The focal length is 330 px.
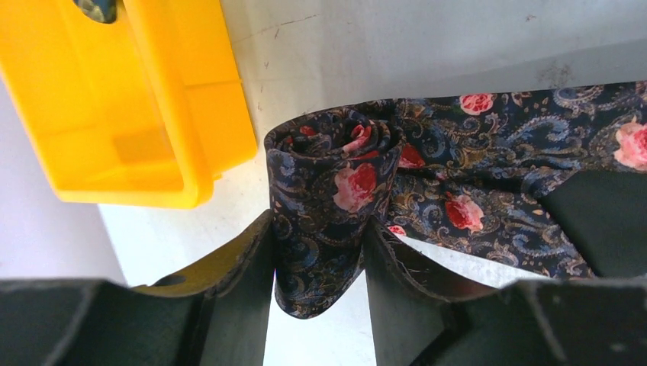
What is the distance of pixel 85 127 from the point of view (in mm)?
328

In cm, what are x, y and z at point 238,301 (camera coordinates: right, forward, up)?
(-2.2, 8.3, -3.0)

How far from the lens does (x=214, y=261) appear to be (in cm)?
9.1

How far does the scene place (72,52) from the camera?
31.8 cm

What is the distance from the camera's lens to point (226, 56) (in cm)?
19.7

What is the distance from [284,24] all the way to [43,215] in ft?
1.562

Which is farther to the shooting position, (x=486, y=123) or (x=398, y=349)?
(x=486, y=123)

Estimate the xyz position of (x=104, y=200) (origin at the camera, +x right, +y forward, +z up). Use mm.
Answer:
(-169, 249, -13)

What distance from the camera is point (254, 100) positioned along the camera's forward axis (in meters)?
0.210

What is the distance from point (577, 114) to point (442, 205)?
64mm

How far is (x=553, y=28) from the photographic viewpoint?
116mm

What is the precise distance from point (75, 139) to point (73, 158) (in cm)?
2.0

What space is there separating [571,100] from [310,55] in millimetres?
120

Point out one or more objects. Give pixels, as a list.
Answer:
- tie (329, 179)

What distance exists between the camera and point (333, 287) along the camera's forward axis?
0.127 metres

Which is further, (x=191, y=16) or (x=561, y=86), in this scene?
(x=191, y=16)

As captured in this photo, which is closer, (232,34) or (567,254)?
(567,254)

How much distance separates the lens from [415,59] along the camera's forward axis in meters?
0.147
